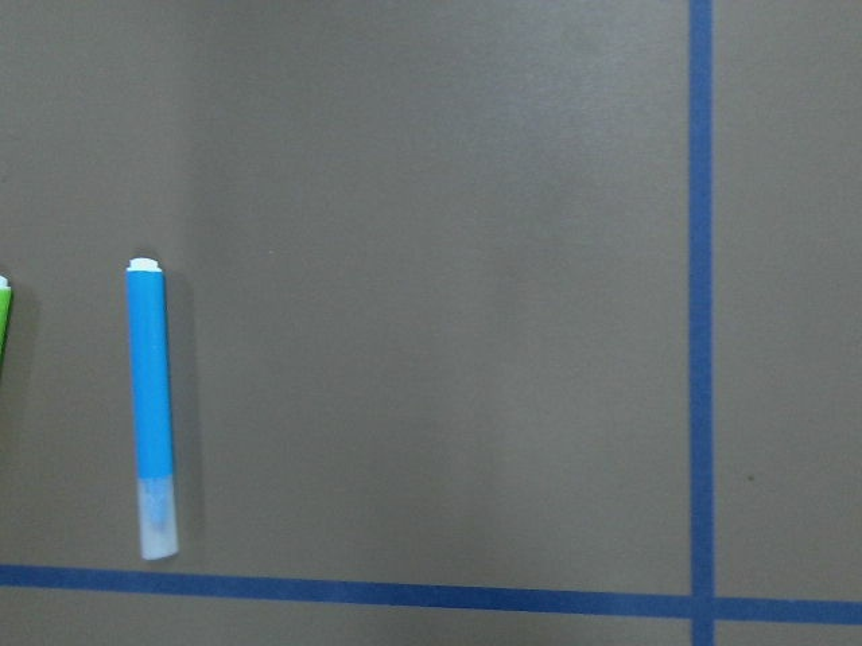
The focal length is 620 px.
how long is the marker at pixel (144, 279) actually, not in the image 137 mm.
